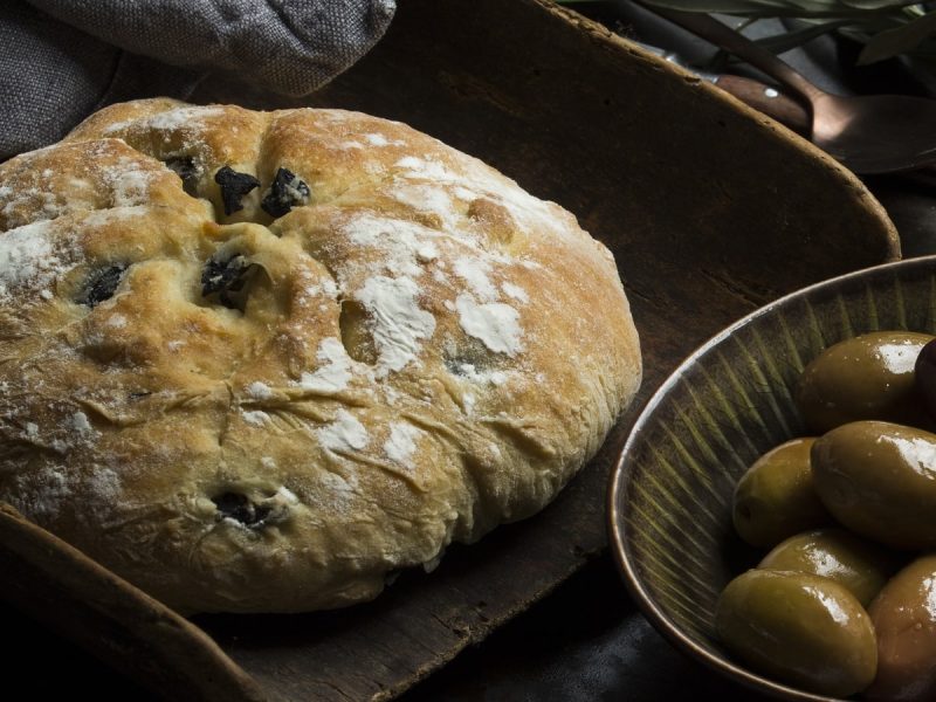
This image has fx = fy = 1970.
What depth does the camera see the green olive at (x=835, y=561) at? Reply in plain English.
The estimated depth of the green olive at (x=835, y=561) from the camera is 0.412 m.

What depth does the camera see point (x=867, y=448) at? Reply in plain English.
The estimated depth of point (x=867, y=448) from the camera is 0.410 m.

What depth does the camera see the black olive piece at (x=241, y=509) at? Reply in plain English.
The estimated depth of the black olive piece at (x=241, y=509) from the camera is 0.422 m.

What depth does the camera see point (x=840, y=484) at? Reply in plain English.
The estimated depth of point (x=840, y=484) from the camera is 0.413 m.

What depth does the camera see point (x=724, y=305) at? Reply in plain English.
The estimated depth of point (x=724, y=305) from the camera is 0.538 m.

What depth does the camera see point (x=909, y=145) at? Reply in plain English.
The estimated depth of point (x=909, y=145) from the camera is 0.618 m.

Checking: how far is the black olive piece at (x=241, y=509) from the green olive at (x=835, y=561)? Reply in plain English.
Measured point to point, the black olive piece at (x=241, y=509) and the green olive at (x=835, y=561) are 0.126 m apart.

